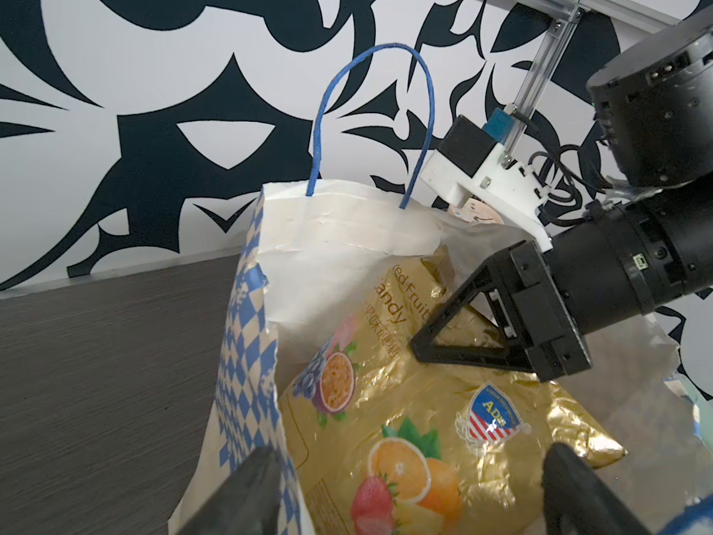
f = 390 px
(1) i need the depth for the surface at (349, 75)
I need it in inches.
Solution: 21.5
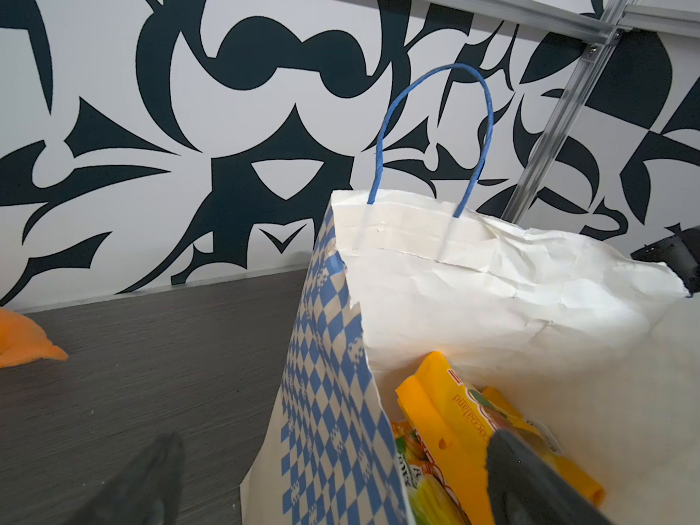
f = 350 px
(2) i need the depth for the surface at (289, 107)
I need it in inches.
Solution: 18.8
